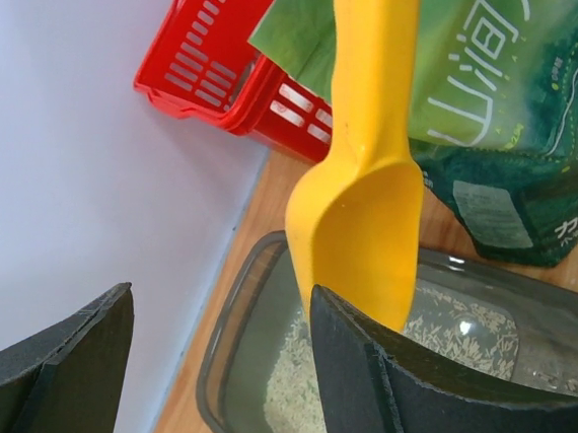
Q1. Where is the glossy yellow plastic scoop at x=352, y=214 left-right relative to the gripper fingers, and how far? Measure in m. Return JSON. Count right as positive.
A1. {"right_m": 0.051}

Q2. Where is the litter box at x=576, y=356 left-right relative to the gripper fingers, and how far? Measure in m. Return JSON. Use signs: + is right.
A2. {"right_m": 0.213}

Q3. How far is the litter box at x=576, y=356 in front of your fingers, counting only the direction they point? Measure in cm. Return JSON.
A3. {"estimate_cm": 3.2}

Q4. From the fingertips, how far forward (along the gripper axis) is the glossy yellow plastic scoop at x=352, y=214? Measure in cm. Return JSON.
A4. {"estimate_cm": 3.8}

